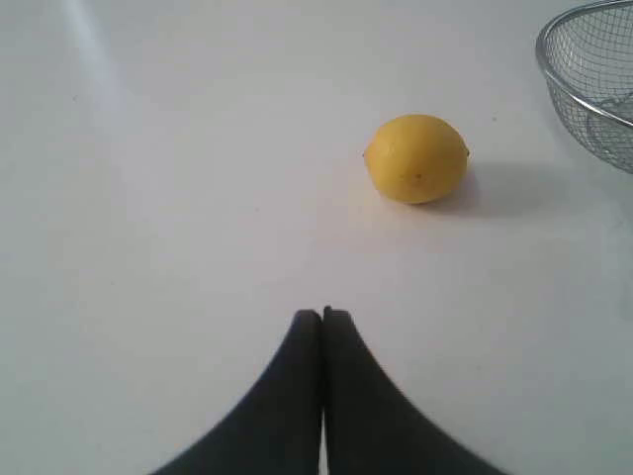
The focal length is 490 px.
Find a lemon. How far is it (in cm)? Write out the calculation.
Location: (415, 157)
Endpoints: (370, 177), (463, 140)
Span in the image = √((463 - 370)² + (177 - 140)²) = 100 px
Actual span ≈ 6.0 cm
Depth = focal length · actual span / span in the image = 490 · 6.0 / 100 = 29.4 cm
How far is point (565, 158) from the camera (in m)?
0.350
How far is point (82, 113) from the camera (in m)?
0.419
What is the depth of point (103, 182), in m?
0.350
